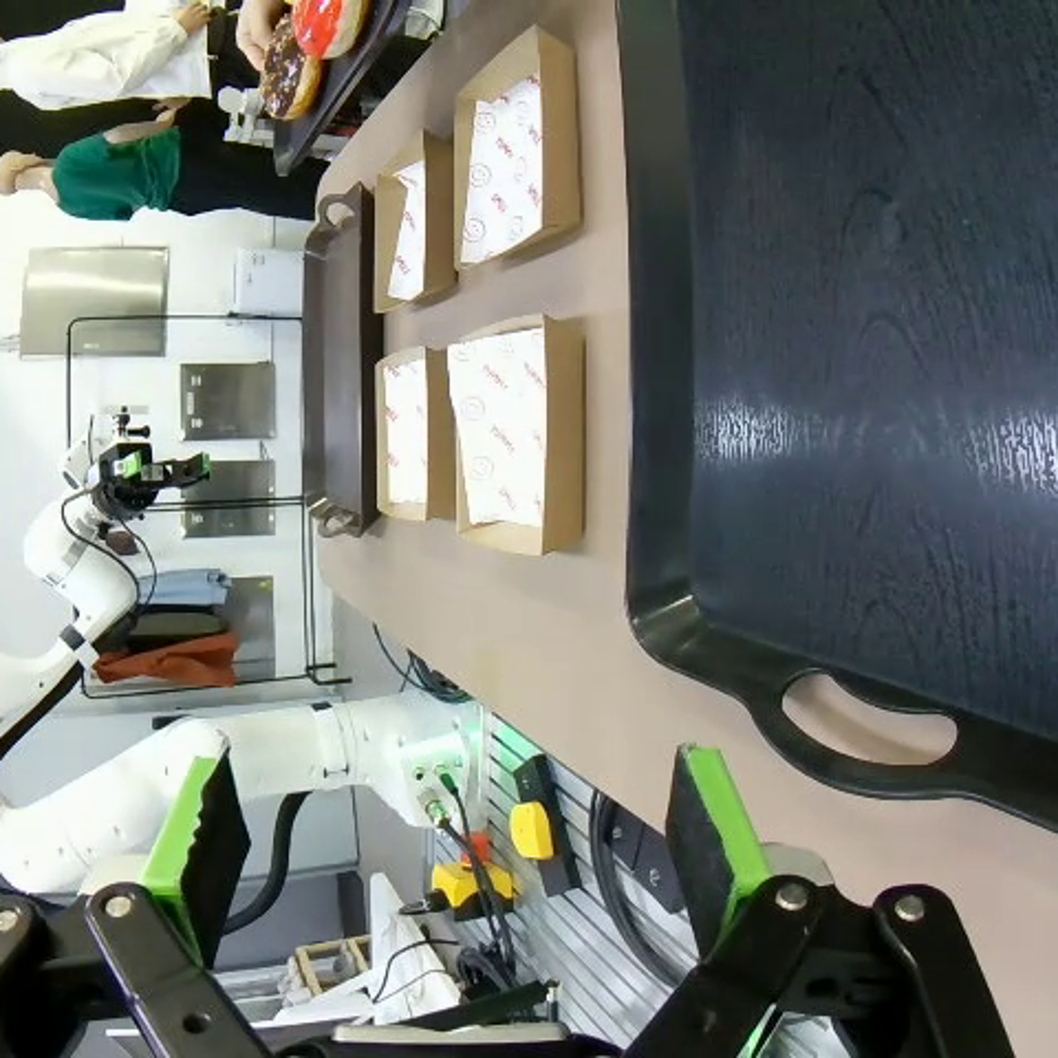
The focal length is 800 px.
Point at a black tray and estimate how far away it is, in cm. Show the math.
Location: (329, 276)
Opposite edges: (342, 195), (342, 532)
Size in the image = 532 - 195 = 337 px
Actual size ~ 41.1 cm
Distance = focal length * actual size / size in the image = 800 * 41.1 / 337 = 97.6 cm
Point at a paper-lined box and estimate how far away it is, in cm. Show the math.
Location: (413, 380)
Opposite edges: (414, 349), (417, 519)
Size in the image = sqrt((417 - 414)**2 + (519 - 349)**2) = 170 px
Actual size ~ 14.6 cm
Distance = focal length * actual size / size in the image = 800 * 14.6 / 170 = 68.7 cm
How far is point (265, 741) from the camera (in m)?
0.957
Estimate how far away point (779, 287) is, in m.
0.305
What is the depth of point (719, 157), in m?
0.328
